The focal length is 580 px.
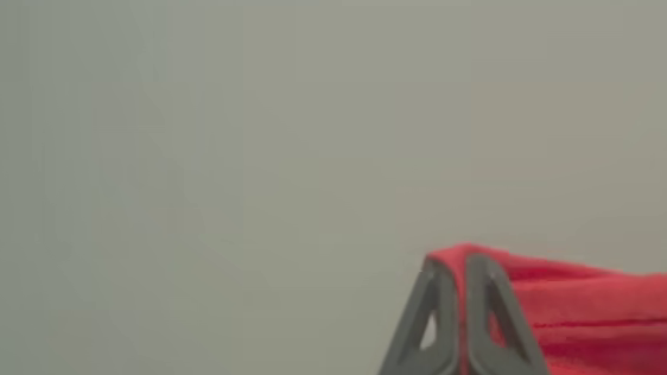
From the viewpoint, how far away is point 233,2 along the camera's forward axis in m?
0.391

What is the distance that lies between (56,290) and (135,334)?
5.8 centimetres

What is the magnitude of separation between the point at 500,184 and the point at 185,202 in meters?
0.217

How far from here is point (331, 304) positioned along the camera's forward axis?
439 millimetres

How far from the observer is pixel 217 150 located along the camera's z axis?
16.38 inches

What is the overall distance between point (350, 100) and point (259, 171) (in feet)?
0.260

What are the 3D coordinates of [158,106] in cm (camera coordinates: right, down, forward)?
(-10.8, -5.1, 40.8)

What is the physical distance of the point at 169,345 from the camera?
1.460ft

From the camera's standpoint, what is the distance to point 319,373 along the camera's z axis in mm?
449

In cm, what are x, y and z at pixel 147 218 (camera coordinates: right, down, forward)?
(-12.1, 2.2, 42.6)

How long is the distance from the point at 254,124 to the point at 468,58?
150mm

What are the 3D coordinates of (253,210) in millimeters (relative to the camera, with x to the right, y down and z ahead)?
(-53, 17, 426)

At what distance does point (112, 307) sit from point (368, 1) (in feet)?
0.898

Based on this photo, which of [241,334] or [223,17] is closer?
[223,17]

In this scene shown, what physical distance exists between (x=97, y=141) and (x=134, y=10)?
0.087m

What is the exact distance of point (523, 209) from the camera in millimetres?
407

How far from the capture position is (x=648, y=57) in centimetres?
37.3

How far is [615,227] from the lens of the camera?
401 mm

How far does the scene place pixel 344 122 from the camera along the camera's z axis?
0.410 m

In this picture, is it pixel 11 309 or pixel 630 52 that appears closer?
pixel 630 52
